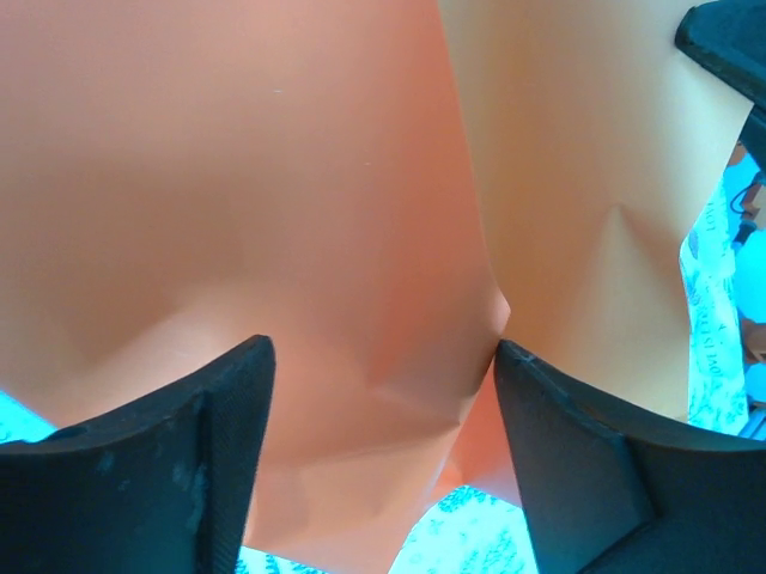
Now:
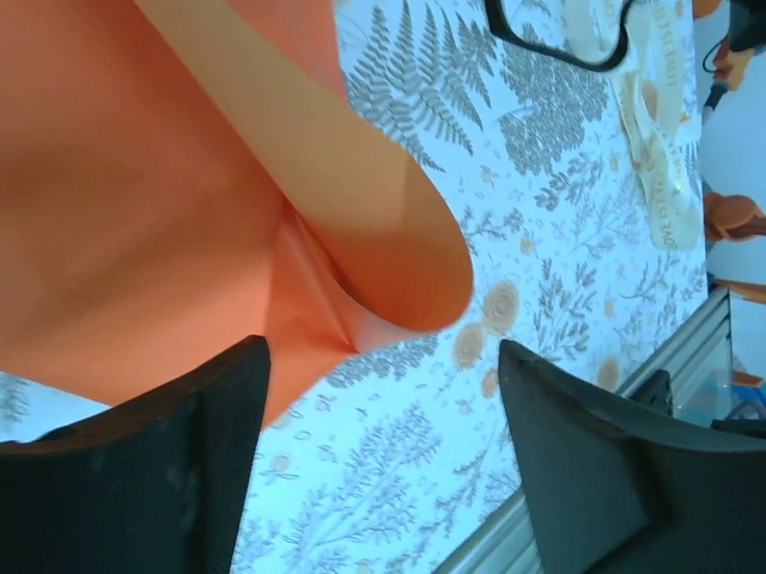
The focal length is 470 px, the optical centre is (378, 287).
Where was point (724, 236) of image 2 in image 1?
[759, 360]
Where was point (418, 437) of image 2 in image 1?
[505, 561]
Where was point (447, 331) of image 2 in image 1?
hidden
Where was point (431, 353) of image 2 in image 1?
hidden
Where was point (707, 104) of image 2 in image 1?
[737, 240]
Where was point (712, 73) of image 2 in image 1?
[740, 214]
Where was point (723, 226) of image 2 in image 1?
[757, 351]
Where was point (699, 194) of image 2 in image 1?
[736, 322]
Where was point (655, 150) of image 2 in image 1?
[700, 287]
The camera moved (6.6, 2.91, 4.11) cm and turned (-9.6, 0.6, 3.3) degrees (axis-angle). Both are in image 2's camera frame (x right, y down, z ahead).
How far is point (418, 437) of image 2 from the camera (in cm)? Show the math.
In image 1: (505, 561)
Lens distortion: small
Without the rotation = (505, 561) rotated by (9.6, -0.6, -3.3) degrees = (503, 457)
Shift in x = 503 - 418 = 85 px
Pixels from centre = 503 - 378 = 125 px
Depth = (focal length * move right - pixels from centre * move ahead) / shift = (470 * 6.6 - 125 * 4.11) / 85 = (3102 - 513.75) / 85 = 2588.25 / 85 = 30.4 cm
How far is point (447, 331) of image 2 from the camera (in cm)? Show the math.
In image 1: hidden, so can't triangulate
Estimated depth ≈ 30.7 cm
